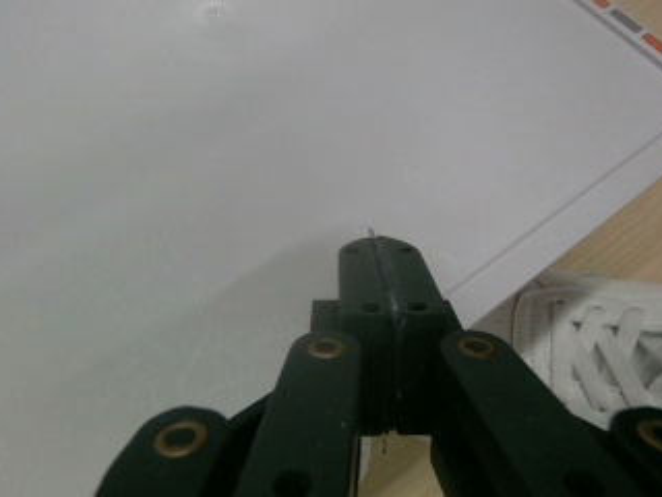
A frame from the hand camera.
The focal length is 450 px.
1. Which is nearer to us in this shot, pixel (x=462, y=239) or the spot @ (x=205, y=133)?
Pixel (x=462, y=239).
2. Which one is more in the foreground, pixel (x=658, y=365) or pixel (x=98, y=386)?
Pixel (x=98, y=386).
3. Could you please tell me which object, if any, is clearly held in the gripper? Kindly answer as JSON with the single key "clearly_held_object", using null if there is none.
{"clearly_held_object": null}
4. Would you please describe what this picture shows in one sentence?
A dark gripper with brass-coloured rings at its joints is seen over a large, flat white panel, with part of a white lace-up shoe and a light wood-look surface at the lower right.
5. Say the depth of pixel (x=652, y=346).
~10.9 in.
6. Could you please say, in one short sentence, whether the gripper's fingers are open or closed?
The gripper's fingers are closed together.
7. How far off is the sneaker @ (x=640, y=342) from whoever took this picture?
~11.0 in.
